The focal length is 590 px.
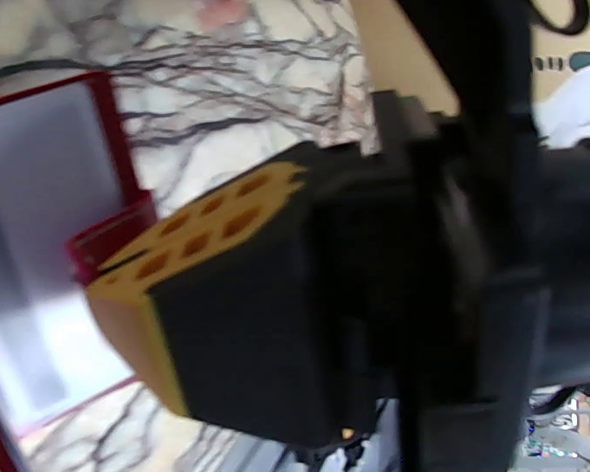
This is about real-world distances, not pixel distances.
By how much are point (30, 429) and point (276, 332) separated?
95 mm

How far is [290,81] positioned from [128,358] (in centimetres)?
30.0

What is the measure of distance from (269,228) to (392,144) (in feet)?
0.11

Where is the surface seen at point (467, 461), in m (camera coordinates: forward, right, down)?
(0.095, 0.033, 0.040)

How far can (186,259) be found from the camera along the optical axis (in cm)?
12.0

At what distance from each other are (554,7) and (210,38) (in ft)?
1.49

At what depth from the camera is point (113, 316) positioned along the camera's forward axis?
0.418 ft

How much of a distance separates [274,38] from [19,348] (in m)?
0.29

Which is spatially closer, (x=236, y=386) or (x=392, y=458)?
(x=236, y=386)

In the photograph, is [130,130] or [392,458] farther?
[392,458]

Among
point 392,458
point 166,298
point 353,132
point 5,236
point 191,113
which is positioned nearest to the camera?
point 166,298

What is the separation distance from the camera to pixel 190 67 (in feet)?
0.91

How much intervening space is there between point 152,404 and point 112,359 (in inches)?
2.15

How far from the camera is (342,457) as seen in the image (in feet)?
1.39

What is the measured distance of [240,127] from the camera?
1.051 feet

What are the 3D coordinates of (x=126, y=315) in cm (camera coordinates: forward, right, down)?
(12.1, -3.6, 1.7)

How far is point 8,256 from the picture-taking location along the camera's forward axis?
14.9 centimetres

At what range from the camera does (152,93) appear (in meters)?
0.25

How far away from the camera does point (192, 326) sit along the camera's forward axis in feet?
0.38

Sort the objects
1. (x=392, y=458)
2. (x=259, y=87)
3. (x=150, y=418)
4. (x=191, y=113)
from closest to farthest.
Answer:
(x=150, y=418) < (x=191, y=113) < (x=259, y=87) < (x=392, y=458)

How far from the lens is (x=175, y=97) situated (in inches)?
10.35

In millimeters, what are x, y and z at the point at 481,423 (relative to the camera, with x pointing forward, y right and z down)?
(90, 33, 31)

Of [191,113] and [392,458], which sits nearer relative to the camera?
[191,113]
